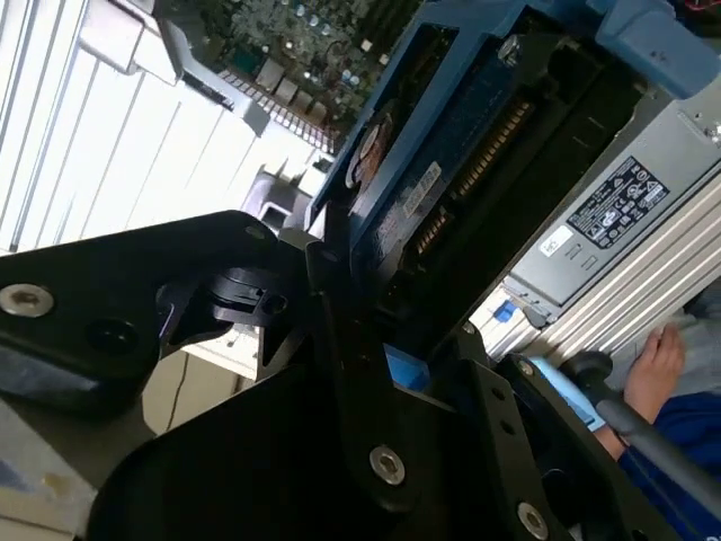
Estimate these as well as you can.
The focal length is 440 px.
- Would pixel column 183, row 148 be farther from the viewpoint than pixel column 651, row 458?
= Nope
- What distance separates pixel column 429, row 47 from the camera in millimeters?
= 147
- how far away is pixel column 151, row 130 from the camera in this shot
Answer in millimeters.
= 458
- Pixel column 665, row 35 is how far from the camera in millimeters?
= 75
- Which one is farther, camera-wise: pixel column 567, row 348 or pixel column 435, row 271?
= pixel column 567, row 348
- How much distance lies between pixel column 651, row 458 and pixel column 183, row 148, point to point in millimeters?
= 704
